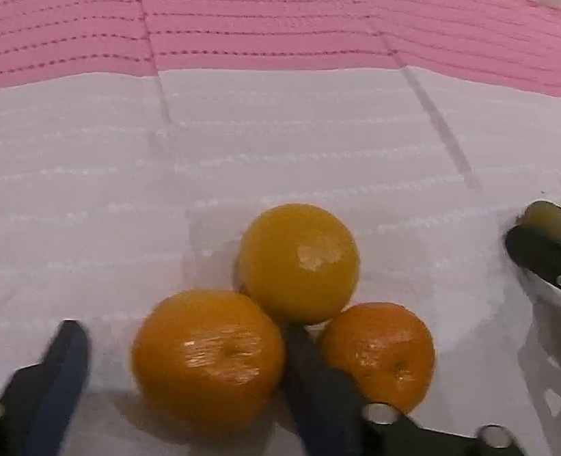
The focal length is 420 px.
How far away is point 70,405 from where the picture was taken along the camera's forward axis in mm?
90

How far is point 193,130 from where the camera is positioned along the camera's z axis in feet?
0.567

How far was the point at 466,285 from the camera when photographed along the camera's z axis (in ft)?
0.569

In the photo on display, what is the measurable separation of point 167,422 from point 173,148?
0.105m

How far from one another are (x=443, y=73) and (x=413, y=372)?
206 millimetres

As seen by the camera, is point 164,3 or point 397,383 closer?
point 397,383

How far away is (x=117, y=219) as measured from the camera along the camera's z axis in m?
0.144

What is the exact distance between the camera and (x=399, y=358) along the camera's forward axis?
0.391ft

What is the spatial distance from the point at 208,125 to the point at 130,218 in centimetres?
5.7

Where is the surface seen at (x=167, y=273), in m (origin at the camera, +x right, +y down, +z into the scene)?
(-0.037, 0.015, 0.137)

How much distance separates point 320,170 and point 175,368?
0.109 metres

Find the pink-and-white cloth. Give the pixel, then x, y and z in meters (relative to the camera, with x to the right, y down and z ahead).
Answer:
(44, 183), at (-0.089, -0.017, 0.143)

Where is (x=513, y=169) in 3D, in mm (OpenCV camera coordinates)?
(142, -33, 224)

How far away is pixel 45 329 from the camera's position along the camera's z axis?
116mm

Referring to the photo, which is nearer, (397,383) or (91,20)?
(397,383)

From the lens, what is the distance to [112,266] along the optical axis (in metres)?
0.134

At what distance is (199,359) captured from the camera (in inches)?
3.98

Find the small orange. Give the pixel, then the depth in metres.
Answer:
[376,355], 0.118 metres

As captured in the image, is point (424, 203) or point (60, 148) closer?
point (60, 148)
